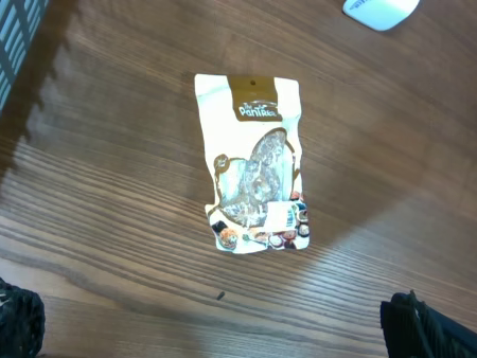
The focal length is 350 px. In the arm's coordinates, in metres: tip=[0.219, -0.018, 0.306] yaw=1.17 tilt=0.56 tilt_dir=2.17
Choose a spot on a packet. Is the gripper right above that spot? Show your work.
Packet: pixel (248, 105)
Where the gripper would land: (124, 220)
Offset right in the picture ≈ 0.145 m
Offset up in the picture ≈ 0.144 m
Picture right, in the arm's axes = (cos(yaw), sin(yaw)) = (cos(1.17), sin(1.17)) = (0.390, 0.921)
Picture up, in the arm's axes = (-sin(yaw), cos(yaw)) = (-0.921, 0.390)
Move = offset right × picture right + offset up × picture up = 0.145 × (0.390, 0.921) + 0.144 × (-0.921, 0.390) = (-0.076, 0.190) m
New position = tip + move = (0.219, -0.018) + (-0.076, 0.190) = (0.143, 0.172) m
Distance to move = √((-0.076)² + 0.190²) = 0.205 m
Lined up (within 0.02 m)? 0.205 ≥ 0.02, so no
